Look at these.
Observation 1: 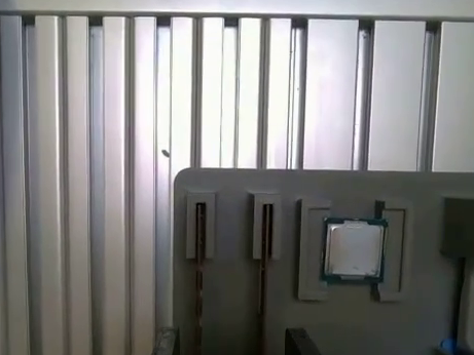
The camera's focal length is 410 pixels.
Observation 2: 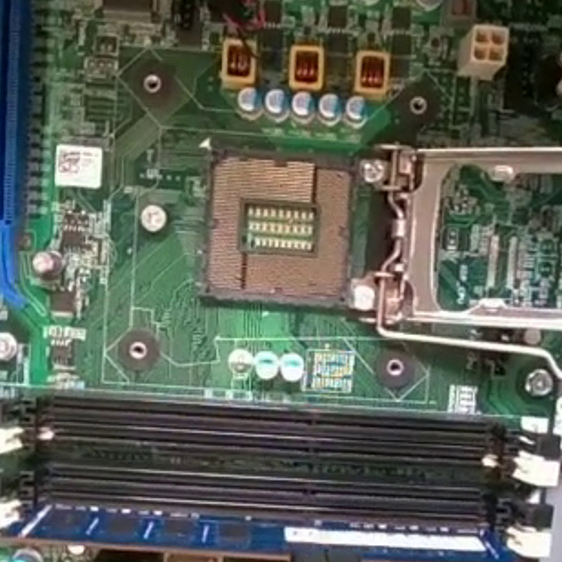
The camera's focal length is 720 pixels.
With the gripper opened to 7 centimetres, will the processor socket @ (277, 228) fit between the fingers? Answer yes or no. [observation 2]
yes
